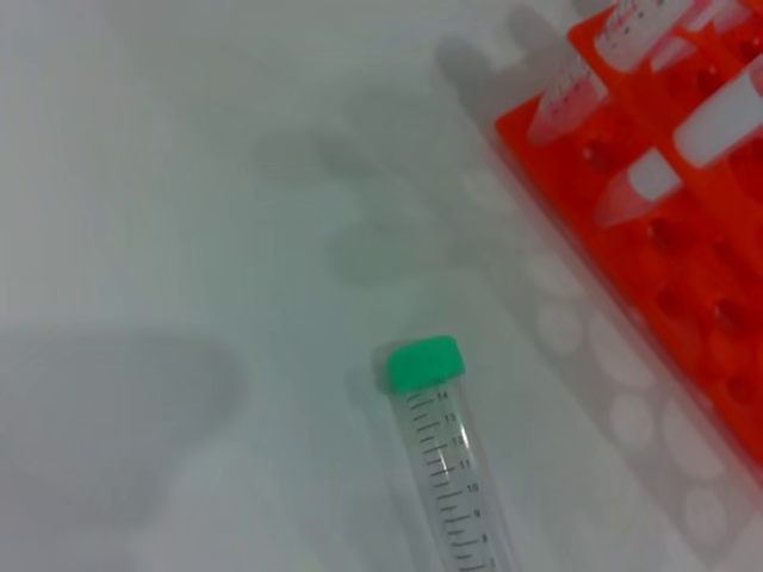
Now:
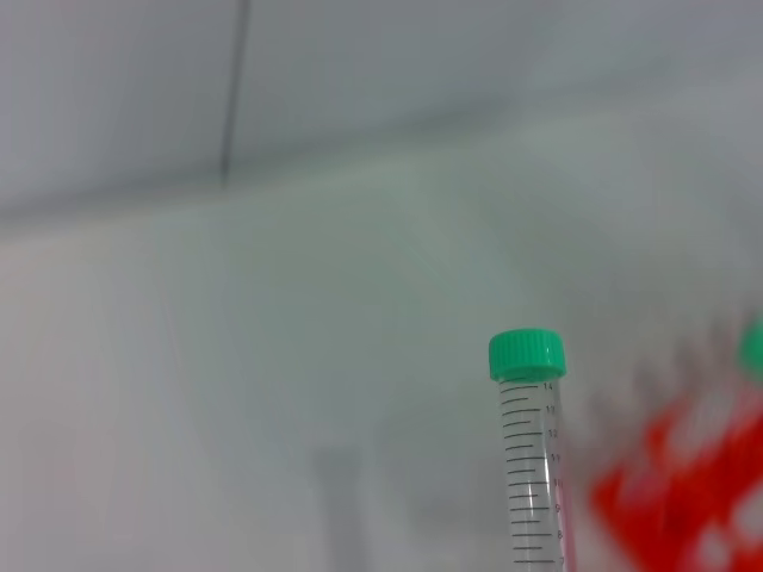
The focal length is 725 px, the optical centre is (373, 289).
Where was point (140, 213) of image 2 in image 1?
out of view
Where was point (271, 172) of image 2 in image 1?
out of view
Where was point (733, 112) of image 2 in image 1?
out of view
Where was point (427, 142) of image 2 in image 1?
out of view
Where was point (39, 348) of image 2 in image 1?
out of view
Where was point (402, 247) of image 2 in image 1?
out of view
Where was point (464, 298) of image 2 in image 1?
out of view
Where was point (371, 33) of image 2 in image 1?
out of view
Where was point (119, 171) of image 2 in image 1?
out of view
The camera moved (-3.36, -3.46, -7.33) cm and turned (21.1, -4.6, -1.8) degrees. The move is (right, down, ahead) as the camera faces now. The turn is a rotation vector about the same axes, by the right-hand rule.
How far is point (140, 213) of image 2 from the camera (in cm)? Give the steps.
Same point in image 1: out of view, so can't triangulate
Estimated depth: about 32.7 cm
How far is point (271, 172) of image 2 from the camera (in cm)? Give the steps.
Same point in image 1: out of view, so can't triangulate
Estimated depth: about 37.4 cm
